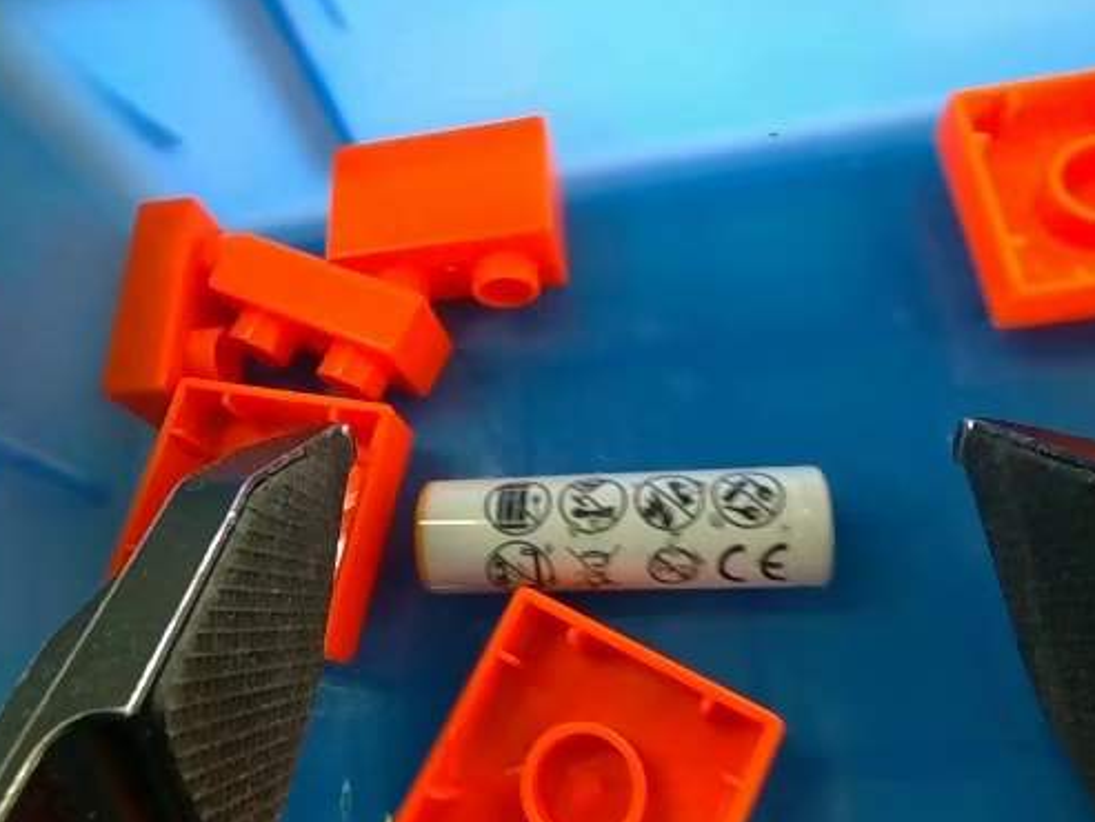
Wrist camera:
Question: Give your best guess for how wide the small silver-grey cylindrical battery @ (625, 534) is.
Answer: Close to 15 mm.

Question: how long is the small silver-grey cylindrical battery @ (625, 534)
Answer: Around 52 mm, longest side.

